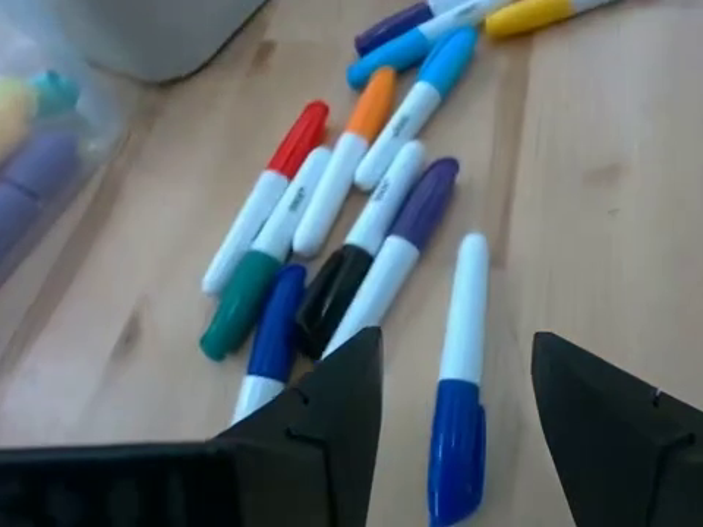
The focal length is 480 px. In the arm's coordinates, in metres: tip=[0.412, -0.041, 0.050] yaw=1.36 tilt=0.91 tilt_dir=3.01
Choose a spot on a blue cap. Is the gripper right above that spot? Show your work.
Blue cap: pixel (453, 387)
Spot straight below the gripper: (465, 387)
Offset right in the image: about -0.004 m
Offset up in the image: about -0.001 m
Image right, in the arm's axes = (cos(yaw), sin(yaw)) = (cos(1.36), sin(1.36)) = (0.209, 0.978)
Image up, in the arm's axes = (-sin(yaw), cos(yaw)) = (-0.978, 0.209)
Move = offset right * image right + offset up * image up = -0.004 * (0.209, 0.978) + (-0.001) * (-0.978, 0.209) = (0.000, -0.004) m
Target = tip + move = (0.412, -0.041) + (0.000, -0.004) = (0.412, -0.045) m
Distance to move = sqrt(0.000^2 + (-0.004)^2) = 0.004 m
Lined up (within 0.02 m)? 0.004 < 0.02, so yes
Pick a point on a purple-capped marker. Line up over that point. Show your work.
Purple-capped marker: pixel (394, 242)
Spot straight below the gripper: (465, 387)
Offset right in the image: about -0.021 m
Offset up in the image: about 0.048 m
Image right, in the arm's axes = (cos(yaw), sin(yaw)) = (cos(1.36), sin(1.36)) = (0.209, 0.978)
Image up, in the arm's axes = (-sin(yaw), cos(yaw)) = (-0.978, 0.209)
Move = offset right * image right + offset up * image up = -0.021 * (0.209, 0.978) + 0.048 * (-0.978, 0.209) = (-0.051, -0.011) m
Target = tip + move = (0.412, -0.041) + (-0.051, -0.011) = (0.361, -0.052) m
Distance to move = sqrt((-0.051)^2 + (-0.011)^2) = 0.052 m
Already lined up (within 0.02 m)? 0.052 >= 0.02, so no
